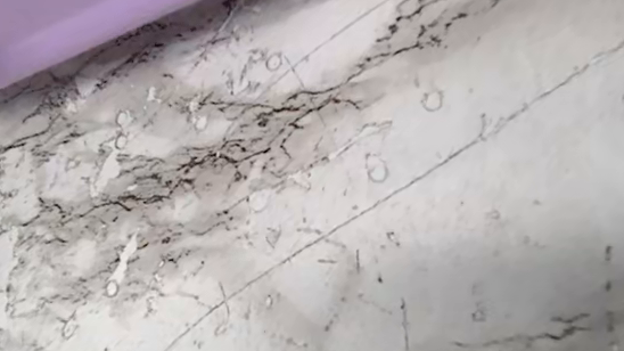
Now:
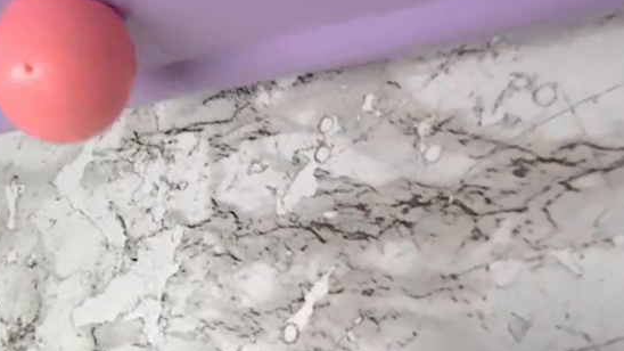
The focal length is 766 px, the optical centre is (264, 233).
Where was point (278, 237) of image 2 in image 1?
[94, 215]
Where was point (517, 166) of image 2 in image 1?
[260, 119]
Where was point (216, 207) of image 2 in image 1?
[43, 204]
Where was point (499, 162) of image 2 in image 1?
[248, 119]
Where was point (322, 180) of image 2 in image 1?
[123, 162]
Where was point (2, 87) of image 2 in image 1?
out of view
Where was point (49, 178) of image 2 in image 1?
out of view
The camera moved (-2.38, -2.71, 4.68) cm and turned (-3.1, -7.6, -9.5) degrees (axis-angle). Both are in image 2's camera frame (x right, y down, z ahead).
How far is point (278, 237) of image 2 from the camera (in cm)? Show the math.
Same point in image 1: (94, 215)
Lens distortion: small
With the camera's turn undone = (94, 215) rotated by (3.1, 7.6, 9.5) degrees = (206, 155)
Parallax in y = 155 − 237 = -82 px
Pixels from centre = 155 − 233 = -78 px
Depth = (focal length × move down − pixels from centre × move ahead) / parallax = (766 × (-2.71) − (-78) × 4.68) / (-82) = (-2075.86 − (-365.04)) / (-82) = -1710.82 / (-82) = 20.9 cm
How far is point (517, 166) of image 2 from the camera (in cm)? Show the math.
Same point in image 1: (260, 119)
Lens distortion: small, but non-square pixels can throw off triangulation
Depth by eye ≈ 18.1 cm
